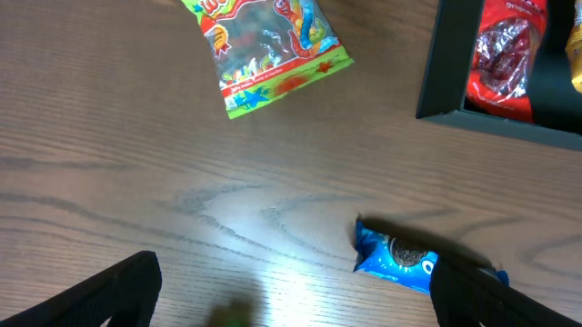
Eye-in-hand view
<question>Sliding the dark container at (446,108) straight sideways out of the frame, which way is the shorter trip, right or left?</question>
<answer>right</answer>
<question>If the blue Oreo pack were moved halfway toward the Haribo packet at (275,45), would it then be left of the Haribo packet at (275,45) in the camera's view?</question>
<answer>no</answer>
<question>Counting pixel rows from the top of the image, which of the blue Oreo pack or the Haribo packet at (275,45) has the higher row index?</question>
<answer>the blue Oreo pack</answer>
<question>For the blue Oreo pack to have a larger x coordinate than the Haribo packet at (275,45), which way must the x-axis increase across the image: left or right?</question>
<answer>right</answer>
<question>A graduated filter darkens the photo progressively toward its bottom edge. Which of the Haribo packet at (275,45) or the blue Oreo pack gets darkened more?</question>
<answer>the blue Oreo pack</answer>
